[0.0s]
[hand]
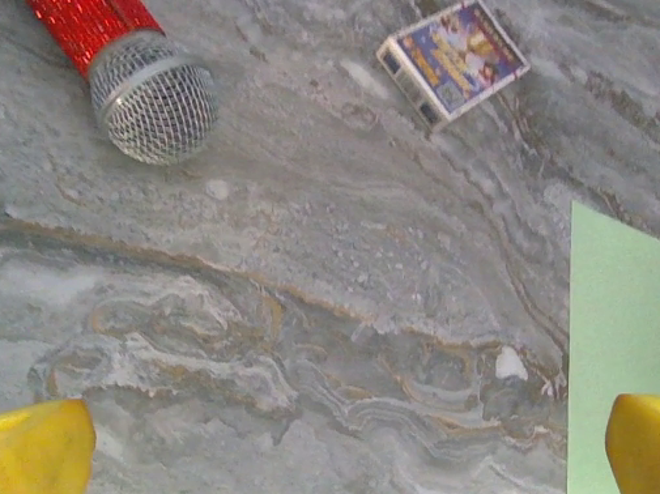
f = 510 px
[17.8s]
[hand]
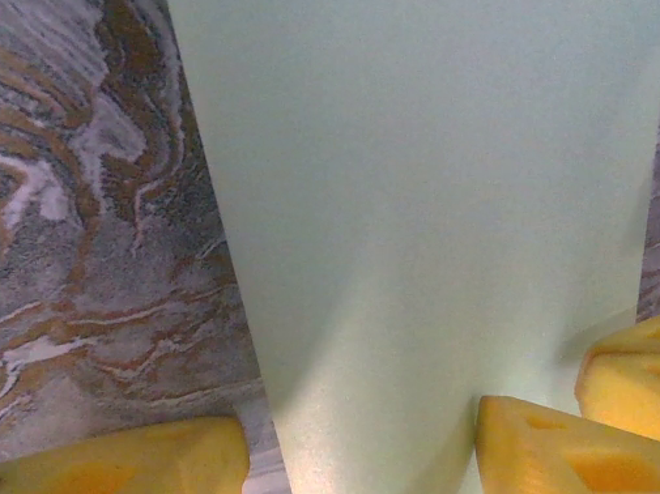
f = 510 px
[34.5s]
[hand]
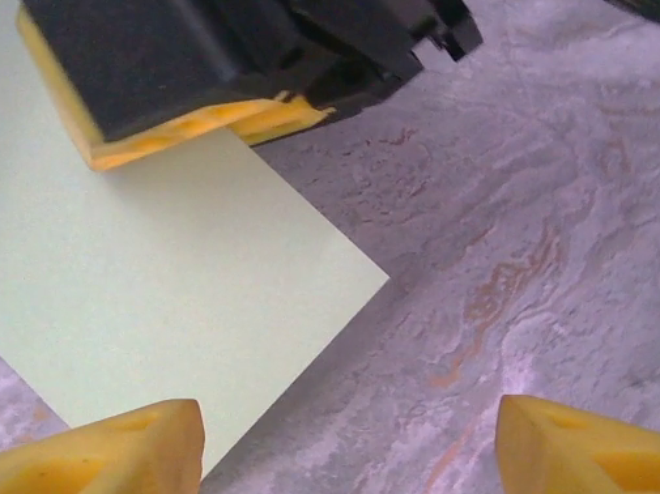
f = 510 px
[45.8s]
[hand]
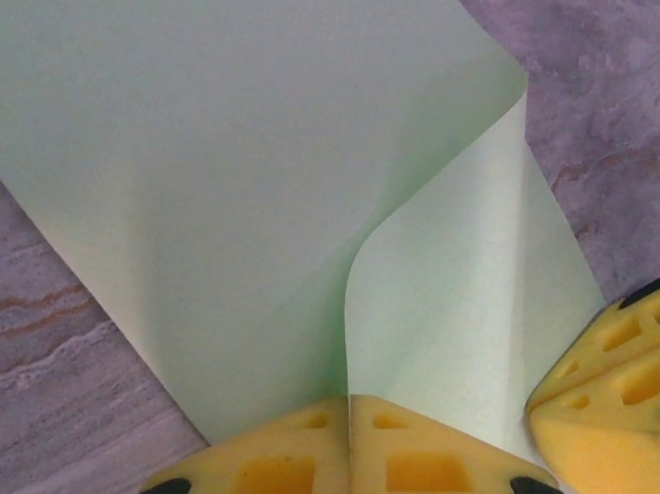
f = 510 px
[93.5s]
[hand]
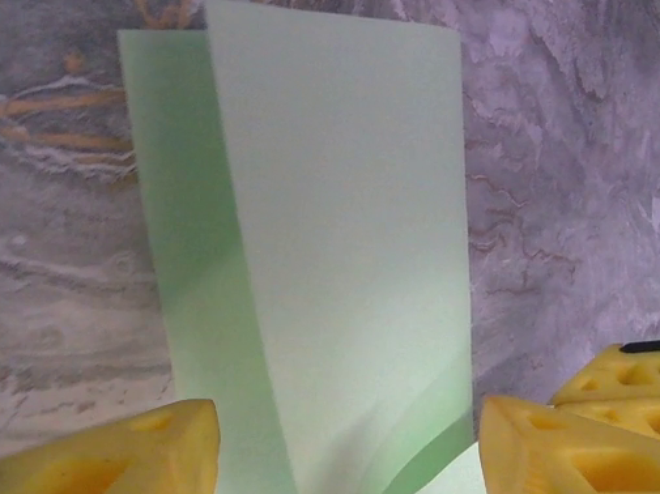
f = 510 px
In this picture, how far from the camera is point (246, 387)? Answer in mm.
Roughly 105 mm

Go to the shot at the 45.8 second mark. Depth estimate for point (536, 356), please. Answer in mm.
Roughly 123 mm

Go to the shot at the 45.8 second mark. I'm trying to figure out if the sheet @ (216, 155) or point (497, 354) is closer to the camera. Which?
The sheet @ (216, 155)

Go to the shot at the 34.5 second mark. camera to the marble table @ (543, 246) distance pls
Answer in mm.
Roughly 190 mm

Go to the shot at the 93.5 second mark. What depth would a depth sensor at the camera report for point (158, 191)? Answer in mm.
Roughly 92 mm

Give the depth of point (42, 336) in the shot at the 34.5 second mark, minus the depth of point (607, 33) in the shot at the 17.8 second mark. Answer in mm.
65 mm

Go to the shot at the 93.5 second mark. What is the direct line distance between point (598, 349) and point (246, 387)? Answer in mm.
Roughly 264 mm

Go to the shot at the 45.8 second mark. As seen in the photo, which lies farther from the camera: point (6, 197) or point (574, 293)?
Point (574, 293)

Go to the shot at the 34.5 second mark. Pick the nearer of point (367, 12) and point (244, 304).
Point (367, 12)

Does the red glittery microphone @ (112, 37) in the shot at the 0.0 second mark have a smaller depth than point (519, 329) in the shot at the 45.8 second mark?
No

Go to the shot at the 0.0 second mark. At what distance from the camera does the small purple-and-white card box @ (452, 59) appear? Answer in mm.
Roughly 302 mm

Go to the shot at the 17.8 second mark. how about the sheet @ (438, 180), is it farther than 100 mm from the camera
No

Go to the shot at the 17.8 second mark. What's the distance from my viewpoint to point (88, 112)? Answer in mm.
Roughly 64 mm

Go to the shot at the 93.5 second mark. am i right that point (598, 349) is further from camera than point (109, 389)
Yes

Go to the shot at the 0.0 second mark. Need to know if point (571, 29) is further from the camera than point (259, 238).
Yes

